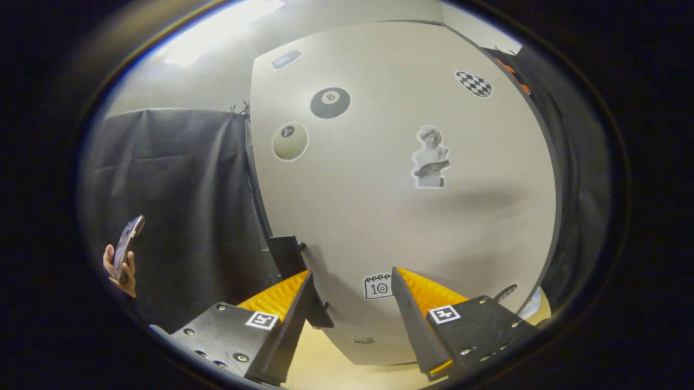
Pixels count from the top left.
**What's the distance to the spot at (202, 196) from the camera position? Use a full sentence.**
The distance between the lens and the spot at (202, 196) is 17.4 inches.

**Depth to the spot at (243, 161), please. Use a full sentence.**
The spot at (243, 161) appears at a camera distance of 22.9 inches.

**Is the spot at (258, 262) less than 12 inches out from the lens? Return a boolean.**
false

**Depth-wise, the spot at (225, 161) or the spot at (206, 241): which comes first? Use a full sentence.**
Of the spot at (225, 161) and the spot at (206, 241), the camera is closer to the spot at (206, 241).

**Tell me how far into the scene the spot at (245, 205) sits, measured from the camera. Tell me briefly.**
The spot at (245, 205) sits 22.3 inches from the camera.

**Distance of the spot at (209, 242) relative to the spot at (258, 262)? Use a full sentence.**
The Euclidean distance from the spot at (258, 262) to the spot at (209, 242) measures 7.8 inches.

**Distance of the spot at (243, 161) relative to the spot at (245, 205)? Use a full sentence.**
As the crow flies, the spot at (245, 205) to the spot at (243, 161) is 7.5 inches.

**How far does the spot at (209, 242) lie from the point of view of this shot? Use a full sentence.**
The distance from the camera to the spot at (209, 242) is 16.6 inches.

